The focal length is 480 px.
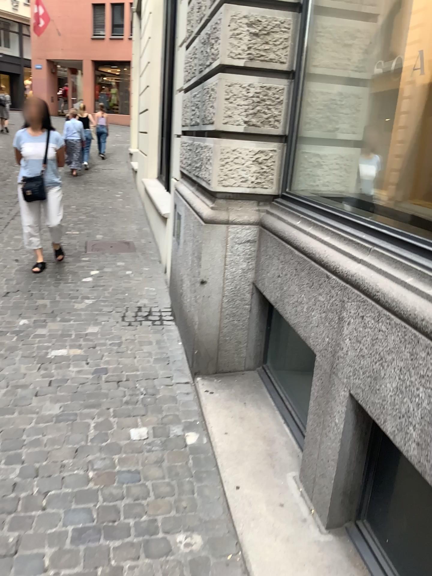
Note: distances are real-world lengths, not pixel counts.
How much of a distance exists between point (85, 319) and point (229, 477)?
212 cm

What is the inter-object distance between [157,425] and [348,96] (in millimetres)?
2063

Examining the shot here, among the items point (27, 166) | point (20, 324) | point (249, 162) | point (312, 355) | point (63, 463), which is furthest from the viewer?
point (27, 166)

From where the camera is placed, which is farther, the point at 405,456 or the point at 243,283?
the point at 243,283

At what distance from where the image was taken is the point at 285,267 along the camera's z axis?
2252mm

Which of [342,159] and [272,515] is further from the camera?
[342,159]

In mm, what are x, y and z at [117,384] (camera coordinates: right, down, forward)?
(-580, 609, 2832)

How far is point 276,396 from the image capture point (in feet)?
8.46

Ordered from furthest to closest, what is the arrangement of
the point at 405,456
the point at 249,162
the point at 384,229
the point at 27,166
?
the point at 27,166
the point at 249,162
the point at 384,229
the point at 405,456

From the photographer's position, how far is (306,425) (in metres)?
1.87

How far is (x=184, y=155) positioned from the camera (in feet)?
12.0

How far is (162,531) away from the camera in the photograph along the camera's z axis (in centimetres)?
177

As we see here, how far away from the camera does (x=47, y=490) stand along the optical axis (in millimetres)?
1944

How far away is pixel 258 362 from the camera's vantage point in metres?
3.01

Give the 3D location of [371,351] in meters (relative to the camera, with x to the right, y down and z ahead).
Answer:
(0.48, 0.21, 1.46)

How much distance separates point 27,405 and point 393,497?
1.87m

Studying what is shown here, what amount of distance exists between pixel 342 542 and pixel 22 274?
3998mm

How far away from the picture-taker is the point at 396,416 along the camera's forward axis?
1.33 m

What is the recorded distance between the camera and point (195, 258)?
3.03m

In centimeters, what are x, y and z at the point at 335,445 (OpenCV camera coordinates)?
(43, 59, 173)

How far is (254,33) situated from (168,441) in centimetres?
207

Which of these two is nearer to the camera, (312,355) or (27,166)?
(312,355)

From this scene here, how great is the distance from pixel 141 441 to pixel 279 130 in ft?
5.74
